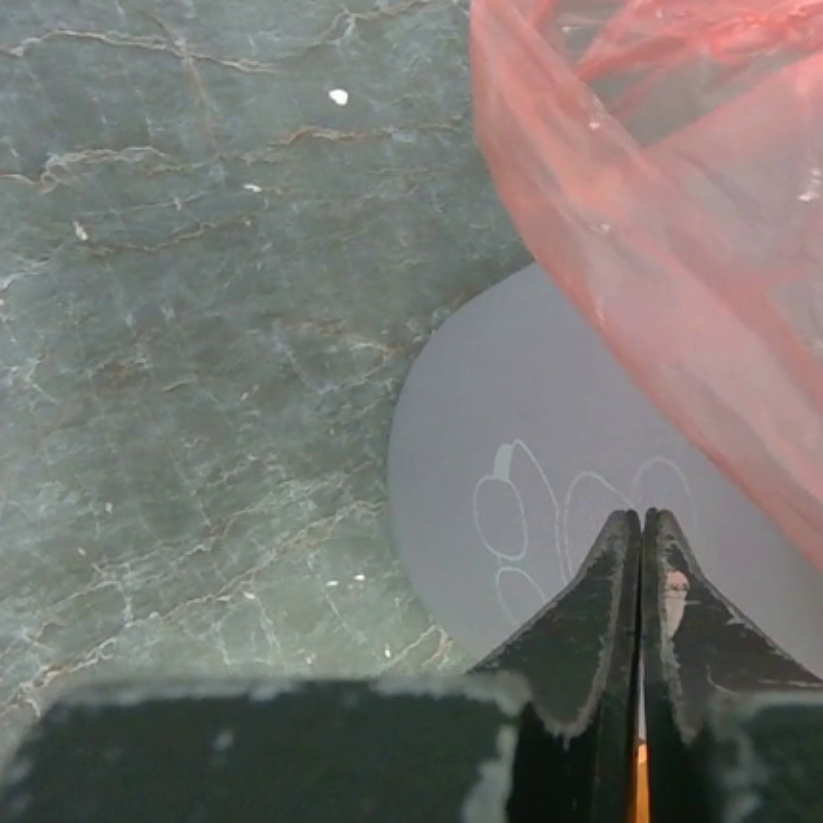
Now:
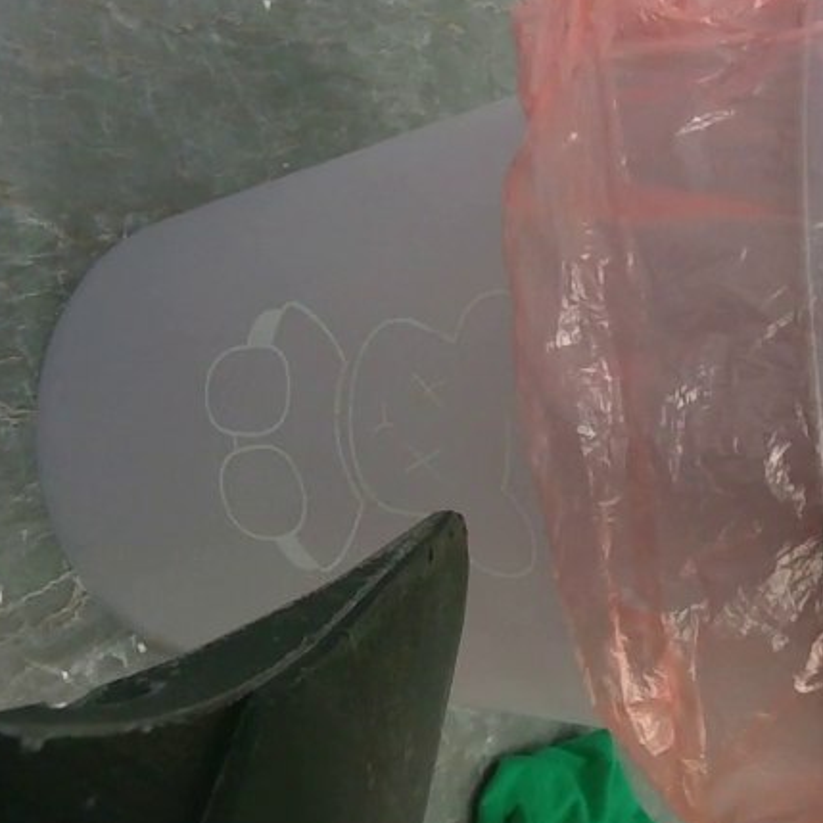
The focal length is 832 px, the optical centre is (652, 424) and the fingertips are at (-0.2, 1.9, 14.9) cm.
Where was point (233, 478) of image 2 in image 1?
[505, 591]
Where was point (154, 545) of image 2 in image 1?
[472, 626]
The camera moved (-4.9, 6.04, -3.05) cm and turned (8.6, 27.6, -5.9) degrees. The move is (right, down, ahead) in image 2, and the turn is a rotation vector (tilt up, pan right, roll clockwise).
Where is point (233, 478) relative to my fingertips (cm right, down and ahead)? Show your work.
Match in image 1: (505, 591)
Lens distortion: small
Corrected for the turn = (505, 591) rotated by (-8.6, -27.6, 5.9) degrees = (-43, 744)
Disparity in x = -43 - 233 = -276 px
Pixels from centre = -43 - 652 = -695 px
Depth = (focal length · move right - pixels from centre · move ahead) / disparity = (832 · (-4.9) - (-695) · (-3.05)) / (-276) = (-4076.8 - 2119.75) / (-276) = -6196.55 / (-276) = 22.5 cm
Right of the camera = (x - centre x) · depth / focal length = (233 - 652) · 22.5 / 832 = -11.3 cm
Down from the camera = (y - centre y) · depth / focal length = (478 - 424) · 22.5 / 832 = 1.5 cm
From the fingertips = (right, down, depth) - fingertips = (-11.3, 1.5, 22.5) - (-0.2, 1.9, 14.9) = (-11.1, -0.4, 7.6) cm
Between the fingers? no
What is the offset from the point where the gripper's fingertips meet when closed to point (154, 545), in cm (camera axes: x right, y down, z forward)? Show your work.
Match in image 1: (472, 626)
Lens distortion: small
Corrected for the turn = (472, 626) rotated by (-8.6, -27.6, 5.9) degrees = (-109, 796)
Disparity in x = -109 - 154 = -263 px
Pixels from centre = -109 - 652 = -761 px
Depth = (focal length · move right - pixels from centre · move ahead) / disparity = (832 · (-4.9) - (-761) · (-3.05)) / (-263) = (-4076.8 - 2321.05) / (-263) = -6397.85 / (-263) = 24.3 cm
Right of the camera ≈ -14.7 cm
Down from the camera ≈ 3.6 cm
From the fingertips = (right, down, depth) - fingertips = (-14.7, 3.6, 24.3) - (-0.2, 1.9, 14.9) = (-14.5, 1.7, 9.4) cm
Between the fingers? no
